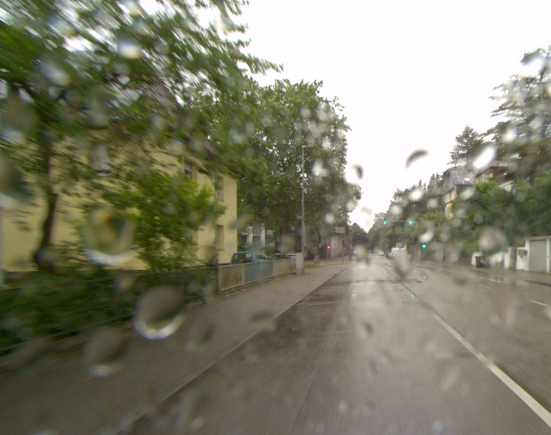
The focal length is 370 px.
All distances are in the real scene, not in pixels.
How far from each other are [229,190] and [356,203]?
19044 mm

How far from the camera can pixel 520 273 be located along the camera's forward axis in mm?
18561

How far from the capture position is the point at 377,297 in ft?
37.5

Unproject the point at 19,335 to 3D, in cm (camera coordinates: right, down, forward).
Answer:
(-329, 163, 584)

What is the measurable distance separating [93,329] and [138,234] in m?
3.07

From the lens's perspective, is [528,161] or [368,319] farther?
[528,161]

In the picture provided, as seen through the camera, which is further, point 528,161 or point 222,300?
point 528,161

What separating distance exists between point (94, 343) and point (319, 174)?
37602mm

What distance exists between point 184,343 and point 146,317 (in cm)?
197

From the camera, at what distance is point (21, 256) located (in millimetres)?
17760

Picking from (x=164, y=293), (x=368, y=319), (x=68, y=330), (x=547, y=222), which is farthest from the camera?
(x=547, y=222)

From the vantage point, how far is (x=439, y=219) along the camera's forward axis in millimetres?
58297

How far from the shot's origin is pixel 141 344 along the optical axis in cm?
707

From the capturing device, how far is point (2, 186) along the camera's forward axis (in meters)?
6.50

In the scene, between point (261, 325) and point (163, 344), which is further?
point (261, 325)

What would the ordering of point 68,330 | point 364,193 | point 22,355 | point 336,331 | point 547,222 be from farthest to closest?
point 364,193 → point 547,222 → point 336,331 → point 68,330 → point 22,355

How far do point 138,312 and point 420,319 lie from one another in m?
6.08

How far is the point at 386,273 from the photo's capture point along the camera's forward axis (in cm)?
2082

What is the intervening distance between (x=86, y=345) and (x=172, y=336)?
132 centimetres

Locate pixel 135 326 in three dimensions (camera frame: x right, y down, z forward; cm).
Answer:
(-269, 226, 824)

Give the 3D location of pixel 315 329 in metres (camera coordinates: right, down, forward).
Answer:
(0.92, 2.45, 7.90)

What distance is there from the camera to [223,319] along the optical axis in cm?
933

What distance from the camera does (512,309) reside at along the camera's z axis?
26.0 ft
